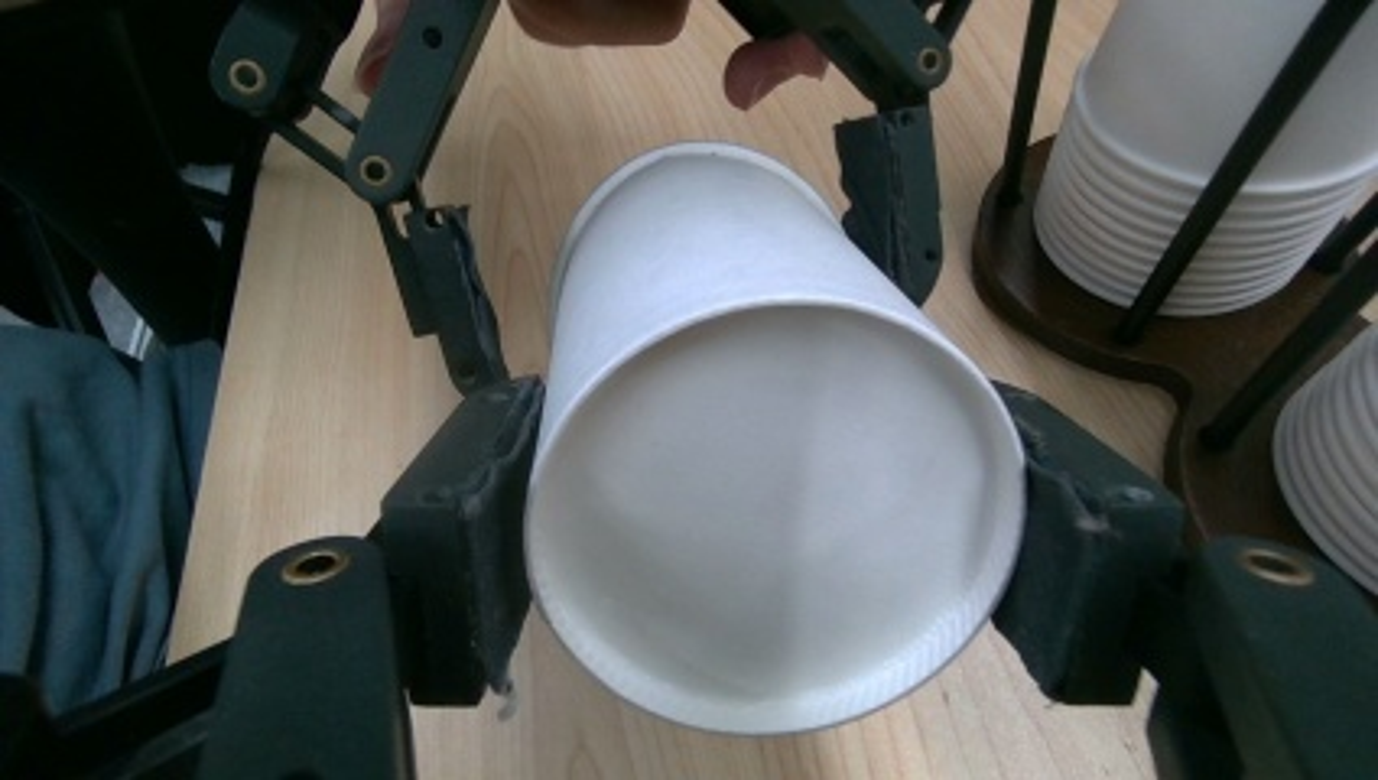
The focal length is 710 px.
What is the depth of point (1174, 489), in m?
0.187
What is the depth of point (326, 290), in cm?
29.7
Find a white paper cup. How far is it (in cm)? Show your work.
Position in the image: (778, 505)
Opposite edges: (553, 628), (904, 304)
Size in the image = √((904 − 553)² + (628 − 304)²) = 478 px
Physical size ≈ 4.9 cm
Depth = focal length × physical size ÷ size in the image = 710 × 4.9 ÷ 478 = 7.3 cm
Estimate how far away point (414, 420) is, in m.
0.252
